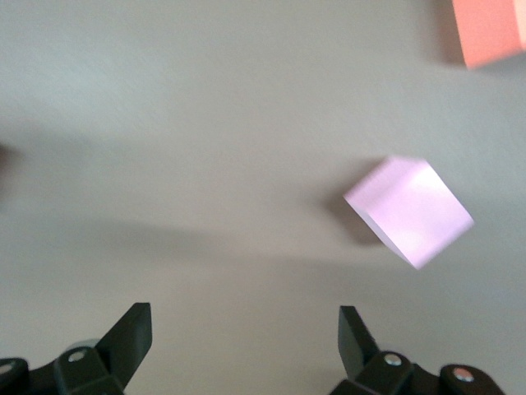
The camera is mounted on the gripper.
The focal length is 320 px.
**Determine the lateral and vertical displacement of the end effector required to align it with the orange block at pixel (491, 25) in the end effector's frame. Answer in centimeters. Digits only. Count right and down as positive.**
[18.5, -19.0]

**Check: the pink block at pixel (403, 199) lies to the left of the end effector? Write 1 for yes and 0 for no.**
0

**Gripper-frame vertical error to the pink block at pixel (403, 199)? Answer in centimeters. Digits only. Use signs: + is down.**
-5.6

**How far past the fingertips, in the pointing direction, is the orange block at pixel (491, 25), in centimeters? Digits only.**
9.8

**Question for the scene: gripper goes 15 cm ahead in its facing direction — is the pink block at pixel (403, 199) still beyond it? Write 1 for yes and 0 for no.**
0

